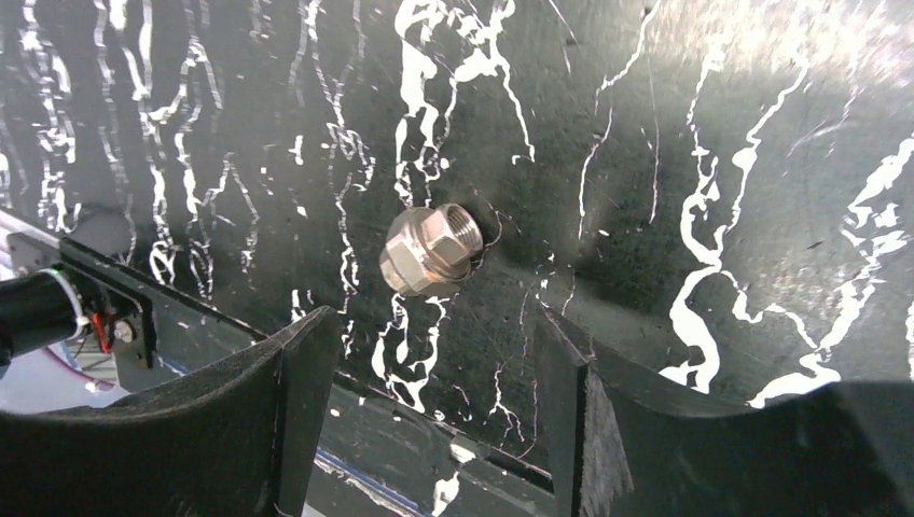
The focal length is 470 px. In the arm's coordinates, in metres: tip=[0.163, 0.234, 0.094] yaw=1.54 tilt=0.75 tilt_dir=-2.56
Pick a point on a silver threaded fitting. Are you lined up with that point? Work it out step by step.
Silver threaded fitting: at (431, 250)
Spot straight below the gripper: (520, 258)
Error right in the picture ≈ -0.027 m
Error up in the picture ≈ 0.008 m
Picture right, in the arm's axes = (cos(yaw), sin(yaw)) = (cos(1.54), sin(1.54)) = (0.031, 1.000)
Picture up, in the arm's axes = (-sin(yaw), cos(yaw)) = (-1.000, 0.031)
Move = error right · picture right + error up · picture up = -0.027 · (0.031, 1.000) + 0.008 · (-1.000, 0.031) = (-0.009, -0.027) m
New position = tip + move = (0.163, 0.234) + (-0.009, -0.027) = (0.154, 0.207) m
Distance to move = √((-0.009)² + (-0.027)²) = 0.028 m
Lined up (within 0.02 m)? 0.028 ≥ 0.02, so no
